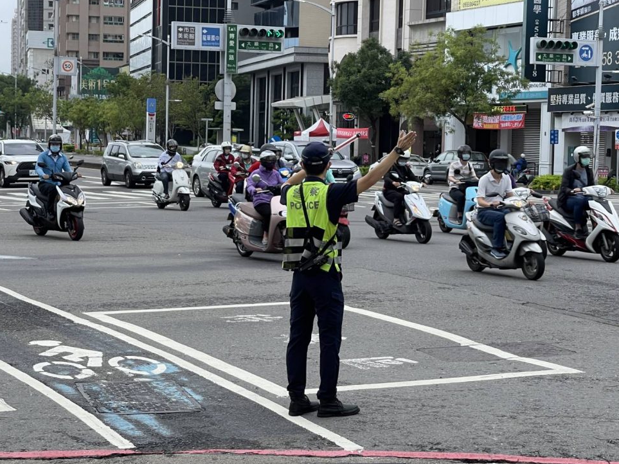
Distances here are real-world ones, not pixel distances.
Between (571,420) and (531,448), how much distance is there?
0.76m

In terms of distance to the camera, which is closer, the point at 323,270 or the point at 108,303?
the point at 323,270

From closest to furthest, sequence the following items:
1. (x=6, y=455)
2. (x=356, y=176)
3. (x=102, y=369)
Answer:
(x=6, y=455), (x=102, y=369), (x=356, y=176)

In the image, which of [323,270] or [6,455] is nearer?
[6,455]

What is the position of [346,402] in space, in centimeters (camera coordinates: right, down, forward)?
(25, 116, 708)

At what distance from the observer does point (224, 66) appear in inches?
1475

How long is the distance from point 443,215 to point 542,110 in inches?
1373

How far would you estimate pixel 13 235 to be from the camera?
1972 cm

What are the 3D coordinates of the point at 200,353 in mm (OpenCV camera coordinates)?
(-913, 1012, 8692)

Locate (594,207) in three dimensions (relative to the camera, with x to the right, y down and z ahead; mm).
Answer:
(4359, -379, 15895)

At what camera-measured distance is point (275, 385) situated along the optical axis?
7578mm

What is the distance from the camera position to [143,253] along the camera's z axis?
16.7m

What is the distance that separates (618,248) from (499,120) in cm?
4117

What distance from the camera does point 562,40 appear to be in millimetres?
41294

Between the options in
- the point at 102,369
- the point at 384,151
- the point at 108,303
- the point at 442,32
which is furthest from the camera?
the point at 384,151

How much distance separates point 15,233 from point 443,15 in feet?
154

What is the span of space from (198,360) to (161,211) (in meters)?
18.8

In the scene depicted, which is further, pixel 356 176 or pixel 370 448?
pixel 356 176

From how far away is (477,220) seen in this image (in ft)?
47.6

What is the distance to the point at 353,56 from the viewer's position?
64754 millimetres

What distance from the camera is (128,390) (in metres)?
7.33

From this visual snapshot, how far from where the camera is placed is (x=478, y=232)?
1441 cm

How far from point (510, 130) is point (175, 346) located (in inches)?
2003
